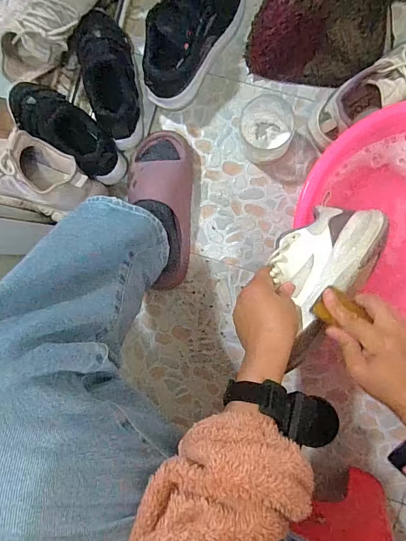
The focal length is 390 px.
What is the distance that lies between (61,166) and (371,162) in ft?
1.571

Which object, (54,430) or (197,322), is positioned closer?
(54,430)

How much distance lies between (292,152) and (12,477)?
0.586 m

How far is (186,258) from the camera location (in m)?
0.664

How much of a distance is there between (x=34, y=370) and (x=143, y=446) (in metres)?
0.120

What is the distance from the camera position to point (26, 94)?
61.1cm

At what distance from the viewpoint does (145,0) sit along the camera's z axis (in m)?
0.659

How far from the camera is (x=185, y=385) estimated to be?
683 mm

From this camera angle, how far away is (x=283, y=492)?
30.2cm

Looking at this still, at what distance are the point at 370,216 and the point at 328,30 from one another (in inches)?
12.22

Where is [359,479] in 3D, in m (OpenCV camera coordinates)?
(0.254, 0.340, 0.626)

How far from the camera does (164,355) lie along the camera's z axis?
2.259 ft

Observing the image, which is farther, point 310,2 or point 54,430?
point 310,2

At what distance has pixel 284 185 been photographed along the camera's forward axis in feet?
2.141

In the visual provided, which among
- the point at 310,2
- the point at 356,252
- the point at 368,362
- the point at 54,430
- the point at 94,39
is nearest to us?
the point at 54,430

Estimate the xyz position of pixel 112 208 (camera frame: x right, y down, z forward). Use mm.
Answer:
(-122, -83, 517)

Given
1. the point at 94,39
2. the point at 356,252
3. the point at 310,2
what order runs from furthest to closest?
the point at 94,39 → the point at 310,2 → the point at 356,252

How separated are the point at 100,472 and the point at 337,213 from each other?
39.4cm

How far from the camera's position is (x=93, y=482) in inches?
11.25

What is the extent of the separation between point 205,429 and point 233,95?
53.9 cm

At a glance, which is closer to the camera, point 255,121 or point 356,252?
point 356,252

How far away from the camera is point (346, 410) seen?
659 millimetres

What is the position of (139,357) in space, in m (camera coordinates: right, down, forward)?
(-0.114, 0.156, 0.689)
